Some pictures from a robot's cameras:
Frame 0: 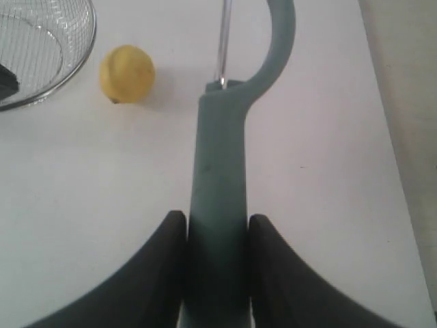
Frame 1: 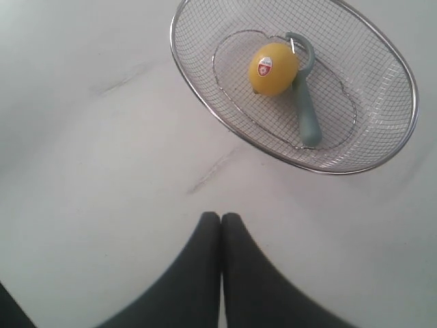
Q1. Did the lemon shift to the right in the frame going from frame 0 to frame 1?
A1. Yes.

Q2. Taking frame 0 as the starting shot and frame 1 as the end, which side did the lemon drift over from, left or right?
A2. Left.

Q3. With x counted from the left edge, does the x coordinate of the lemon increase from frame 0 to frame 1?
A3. Yes.

